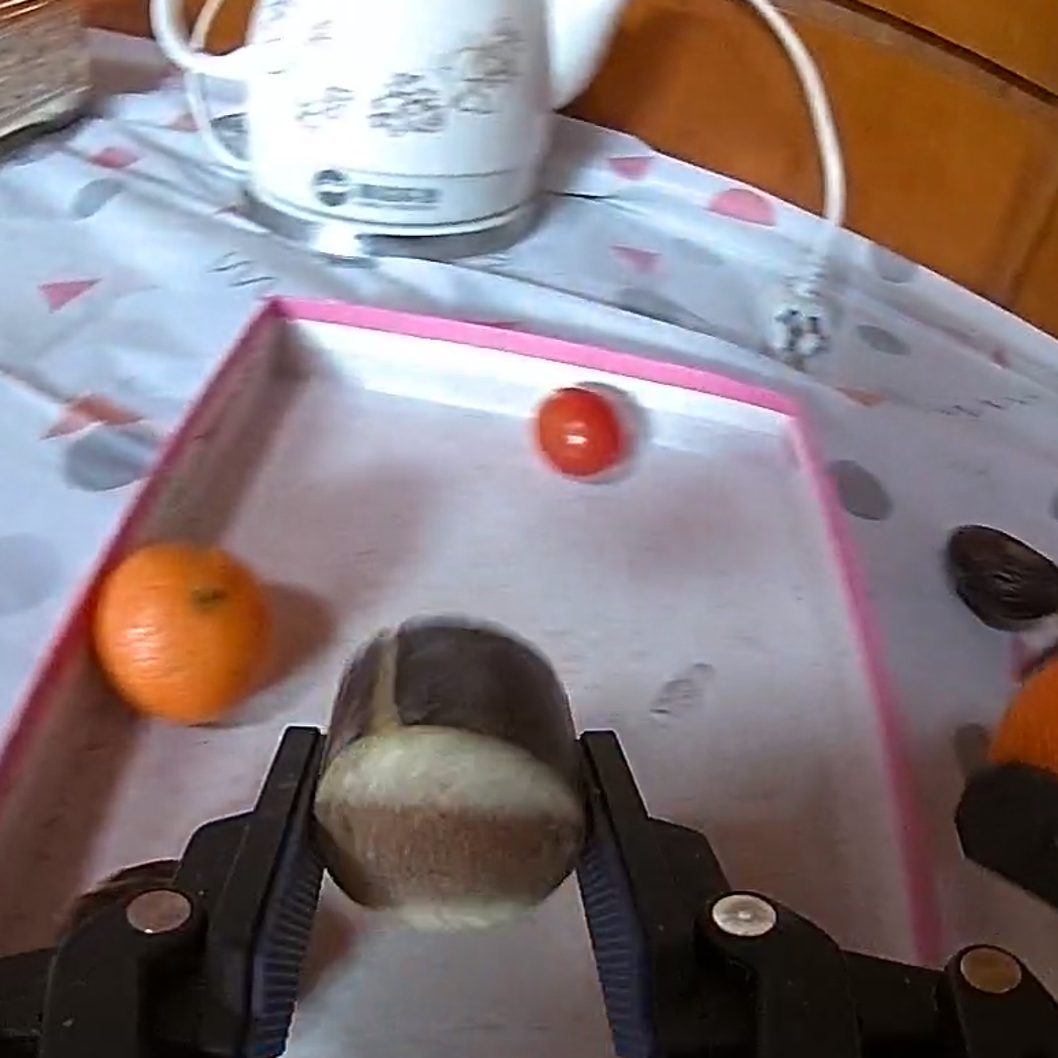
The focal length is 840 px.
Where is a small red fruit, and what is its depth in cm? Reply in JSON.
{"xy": [580, 432], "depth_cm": 25.3}
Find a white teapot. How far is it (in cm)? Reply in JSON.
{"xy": [399, 52], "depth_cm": 30.4}
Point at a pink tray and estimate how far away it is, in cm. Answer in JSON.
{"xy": [838, 573], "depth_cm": 21.6}
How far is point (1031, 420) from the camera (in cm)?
35.8
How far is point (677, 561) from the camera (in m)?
0.24
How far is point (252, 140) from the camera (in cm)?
36.0
